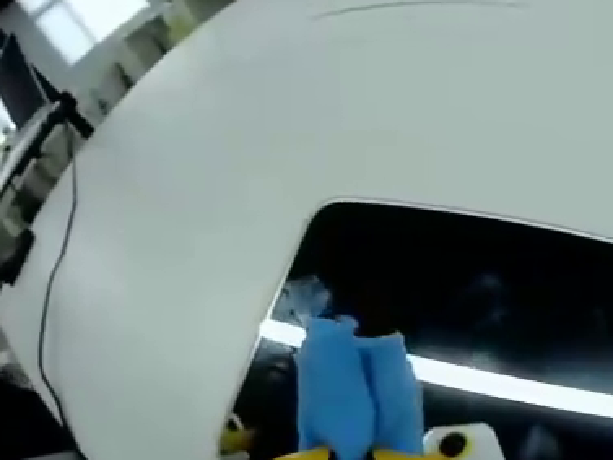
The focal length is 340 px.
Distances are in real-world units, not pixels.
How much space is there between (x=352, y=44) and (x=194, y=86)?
23.4cm

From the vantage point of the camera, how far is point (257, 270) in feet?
0.634

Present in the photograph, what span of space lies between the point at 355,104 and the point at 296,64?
5.34 inches

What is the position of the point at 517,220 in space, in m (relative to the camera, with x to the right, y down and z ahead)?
(0.102, -0.009, 0.145)

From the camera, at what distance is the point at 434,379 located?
0.118 meters

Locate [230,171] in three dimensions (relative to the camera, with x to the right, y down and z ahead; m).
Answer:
(-0.060, -0.048, 0.266)

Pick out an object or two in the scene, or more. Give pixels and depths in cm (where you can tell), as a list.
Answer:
- blue cloth (356,395): 10.1 cm
- mirror (511,371)

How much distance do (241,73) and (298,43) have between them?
0.265ft

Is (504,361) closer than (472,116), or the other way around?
(504,361)

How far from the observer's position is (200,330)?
186mm

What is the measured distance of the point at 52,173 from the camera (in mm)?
2854

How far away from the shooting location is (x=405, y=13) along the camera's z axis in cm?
35.6

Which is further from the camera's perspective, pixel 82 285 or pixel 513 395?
pixel 82 285

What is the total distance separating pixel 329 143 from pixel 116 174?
0.976 ft

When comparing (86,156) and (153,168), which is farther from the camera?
(86,156)

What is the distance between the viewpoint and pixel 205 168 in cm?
28.6

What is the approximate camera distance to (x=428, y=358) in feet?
0.409

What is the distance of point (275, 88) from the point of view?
328 mm
